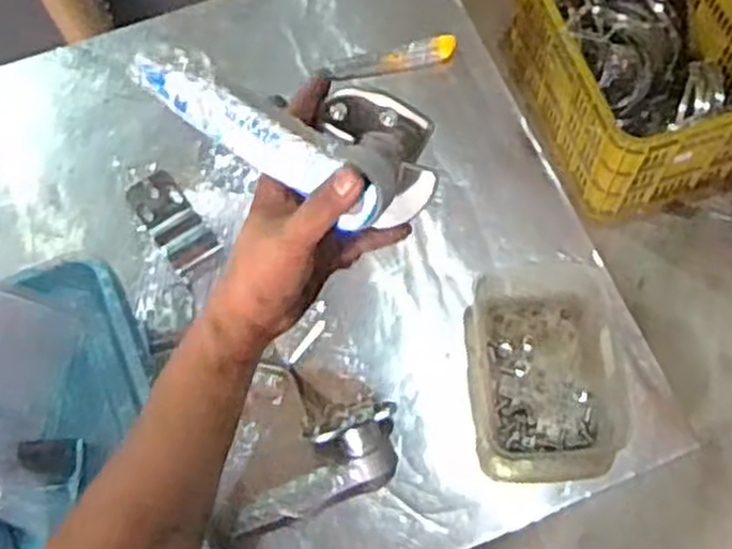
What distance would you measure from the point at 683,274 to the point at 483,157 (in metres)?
0.865

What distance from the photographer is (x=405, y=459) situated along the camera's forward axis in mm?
870

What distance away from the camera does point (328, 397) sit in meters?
0.893

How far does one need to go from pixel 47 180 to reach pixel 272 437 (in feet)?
1.448

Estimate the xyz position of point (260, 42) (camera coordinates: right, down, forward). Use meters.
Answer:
(-0.133, -0.293, 1.068)

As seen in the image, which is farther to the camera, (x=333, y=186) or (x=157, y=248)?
(x=157, y=248)

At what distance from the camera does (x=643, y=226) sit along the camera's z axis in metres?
1.739

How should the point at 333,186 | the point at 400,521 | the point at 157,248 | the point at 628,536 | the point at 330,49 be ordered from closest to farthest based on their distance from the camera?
the point at 333,186
the point at 400,521
the point at 157,248
the point at 330,49
the point at 628,536

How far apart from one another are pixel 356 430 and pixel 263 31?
0.534m

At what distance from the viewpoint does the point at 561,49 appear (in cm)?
161.4

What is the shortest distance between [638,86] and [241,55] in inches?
38.88

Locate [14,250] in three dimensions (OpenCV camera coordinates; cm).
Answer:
(-41.3, -2.8, 102.0)

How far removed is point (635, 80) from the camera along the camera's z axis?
5.650 feet

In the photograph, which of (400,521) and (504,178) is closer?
(400,521)

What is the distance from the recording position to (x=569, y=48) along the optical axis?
1592 mm

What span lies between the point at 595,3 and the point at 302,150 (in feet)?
4.521

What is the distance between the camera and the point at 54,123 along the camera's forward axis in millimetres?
1075

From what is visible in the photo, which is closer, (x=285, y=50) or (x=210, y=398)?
(x=210, y=398)

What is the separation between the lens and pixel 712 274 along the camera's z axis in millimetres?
1686

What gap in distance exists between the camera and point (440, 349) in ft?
3.026

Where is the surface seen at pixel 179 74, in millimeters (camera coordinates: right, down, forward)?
(-115, -123, 524)

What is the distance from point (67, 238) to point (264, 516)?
1.369ft

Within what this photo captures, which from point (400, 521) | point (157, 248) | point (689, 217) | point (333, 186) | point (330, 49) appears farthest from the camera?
point (689, 217)
